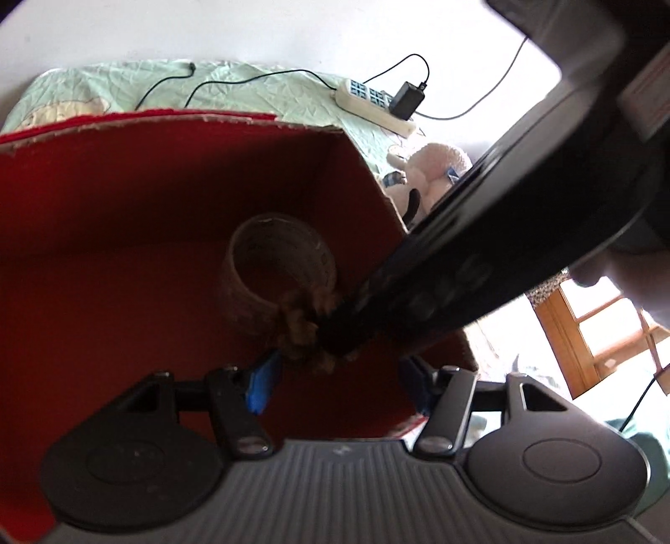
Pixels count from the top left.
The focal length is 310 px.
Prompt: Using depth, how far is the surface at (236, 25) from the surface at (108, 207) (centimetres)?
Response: ~44 cm

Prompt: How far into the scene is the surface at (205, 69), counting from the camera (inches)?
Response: Close to 15 in.

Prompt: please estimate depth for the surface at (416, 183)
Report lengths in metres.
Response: I'd estimate 0.29 m.

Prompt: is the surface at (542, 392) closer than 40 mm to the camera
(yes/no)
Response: no

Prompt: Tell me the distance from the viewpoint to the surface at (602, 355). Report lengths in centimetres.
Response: Close to 124 cm.

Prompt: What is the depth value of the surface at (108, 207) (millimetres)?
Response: 164 mm from the camera.

